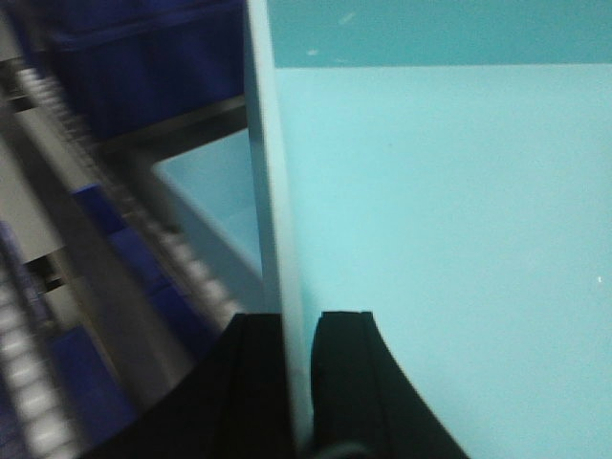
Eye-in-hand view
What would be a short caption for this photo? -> Close-up of a pale turquoise surface beside a blurry background
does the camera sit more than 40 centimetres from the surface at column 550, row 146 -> No.
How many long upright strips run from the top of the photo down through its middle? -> There is one long upright strip.
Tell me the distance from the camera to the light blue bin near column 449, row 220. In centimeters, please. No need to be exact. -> Approximately 21 centimetres.
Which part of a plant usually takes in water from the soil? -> The roots usually take in water from the soil.
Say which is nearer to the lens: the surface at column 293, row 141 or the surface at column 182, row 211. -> The surface at column 293, row 141.
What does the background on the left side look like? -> Blurry dark blue and grey shapes with shiny spots
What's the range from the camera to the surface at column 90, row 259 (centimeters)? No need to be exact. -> Approximately 48 centimetres.
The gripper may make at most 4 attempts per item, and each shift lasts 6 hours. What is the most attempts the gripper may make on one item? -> It may make at most 4 attempts per item.
